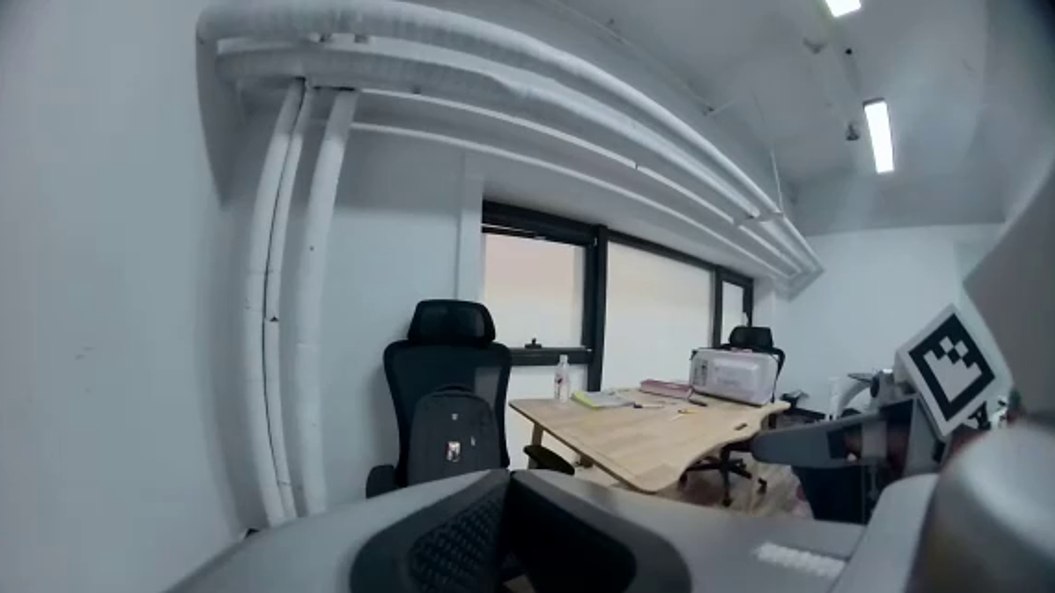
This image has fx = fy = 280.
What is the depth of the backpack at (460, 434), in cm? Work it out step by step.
Physical span: about 33.2 cm
Edges: (409, 440), (498, 430)
Span in pixels = sqrt((498 - 409)^2 + (440 - 430)^2) = 90 px
Depth = focal length * physical span / span in pixels = 280 * 33.2 / 90 = 103.3 cm
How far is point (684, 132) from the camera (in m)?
1.010
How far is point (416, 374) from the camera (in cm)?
107.6
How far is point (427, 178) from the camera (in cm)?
113.0
